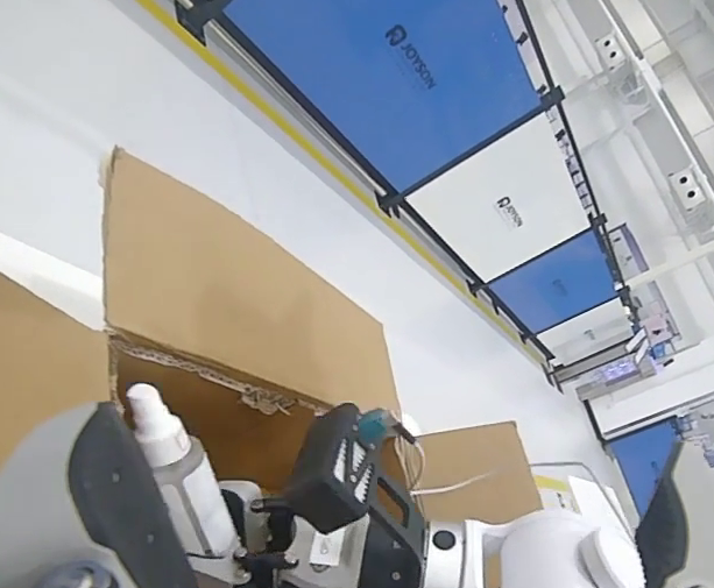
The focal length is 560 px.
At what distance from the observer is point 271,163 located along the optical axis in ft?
8.163

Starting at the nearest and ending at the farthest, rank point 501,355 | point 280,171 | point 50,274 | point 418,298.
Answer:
point 50,274 → point 280,171 → point 418,298 → point 501,355

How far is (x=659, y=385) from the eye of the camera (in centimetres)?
558.7

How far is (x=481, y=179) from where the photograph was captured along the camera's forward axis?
11.420 ft

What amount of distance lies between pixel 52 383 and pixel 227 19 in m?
2.515

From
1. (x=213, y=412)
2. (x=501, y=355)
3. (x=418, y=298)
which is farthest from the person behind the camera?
(x=501, y=355)

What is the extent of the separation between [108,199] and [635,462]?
6.966 metres

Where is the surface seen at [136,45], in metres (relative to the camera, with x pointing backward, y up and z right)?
(-2.035, 0.789, -0.712)

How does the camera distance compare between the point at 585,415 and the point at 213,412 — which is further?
the point at 585,415

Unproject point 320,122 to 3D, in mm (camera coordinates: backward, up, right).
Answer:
(-2949, 813, -169)

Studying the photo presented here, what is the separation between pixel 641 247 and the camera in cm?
567.7

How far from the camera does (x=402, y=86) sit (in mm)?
2874

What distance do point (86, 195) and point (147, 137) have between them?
1.344 feet

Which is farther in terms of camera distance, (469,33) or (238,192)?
(469,33)

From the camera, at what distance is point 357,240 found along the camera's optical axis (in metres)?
2.927

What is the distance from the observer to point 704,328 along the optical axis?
5.584 meters

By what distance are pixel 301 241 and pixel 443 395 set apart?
118.9 cm

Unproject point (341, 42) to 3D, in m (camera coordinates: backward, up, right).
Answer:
(-2.642, 1.054, -0.060)

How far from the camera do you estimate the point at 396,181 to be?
336.3 centimetres

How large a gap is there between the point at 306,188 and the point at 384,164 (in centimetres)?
72.5

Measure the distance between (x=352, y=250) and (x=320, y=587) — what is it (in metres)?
2.539

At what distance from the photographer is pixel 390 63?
2.757 meters

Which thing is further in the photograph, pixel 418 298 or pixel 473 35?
pixel 418 298
